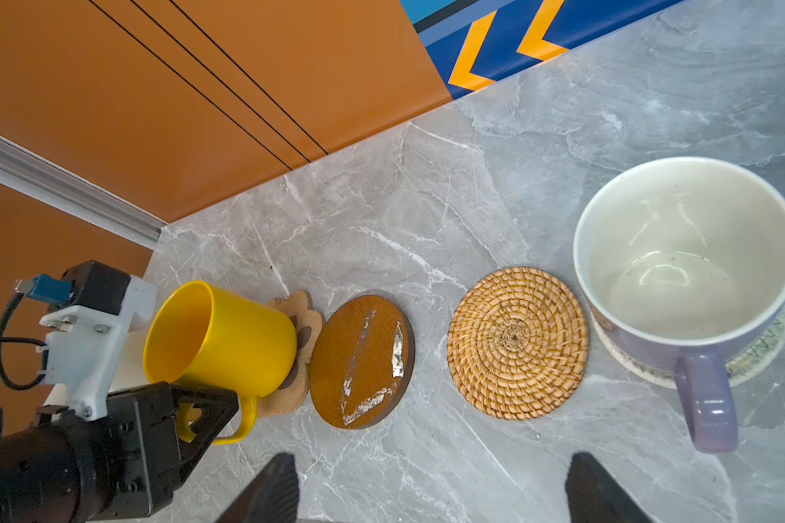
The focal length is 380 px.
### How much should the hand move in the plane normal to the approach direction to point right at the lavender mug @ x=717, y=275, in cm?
The in-plane displacement from the gripper axis to the lavender mug @ x=717, y=275 amounts to 16.9 centimeters to the right and 2.3 centimeters down.

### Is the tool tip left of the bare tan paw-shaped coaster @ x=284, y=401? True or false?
false

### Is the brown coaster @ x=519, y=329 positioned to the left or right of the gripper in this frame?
Should be right.

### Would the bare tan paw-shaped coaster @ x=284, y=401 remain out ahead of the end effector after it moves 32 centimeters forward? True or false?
false

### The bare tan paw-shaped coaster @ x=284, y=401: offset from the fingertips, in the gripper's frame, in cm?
It's 14.2 centimeters to the left, 18.9 centimeters down and 20.3 centimeters forward.

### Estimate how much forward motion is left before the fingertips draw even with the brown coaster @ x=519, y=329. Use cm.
About 16.5 centimeters.

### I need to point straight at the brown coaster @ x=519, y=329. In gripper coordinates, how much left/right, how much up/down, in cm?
The alignment correction needed for the brown coaster @ x=519, y=329 in the gripper's own frame is 6.3 centimeters to the right and 8.3 centimeters down.

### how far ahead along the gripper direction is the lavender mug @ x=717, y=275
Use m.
The lavender mug @ x=717, y=275 is 0.133 meters ahead.

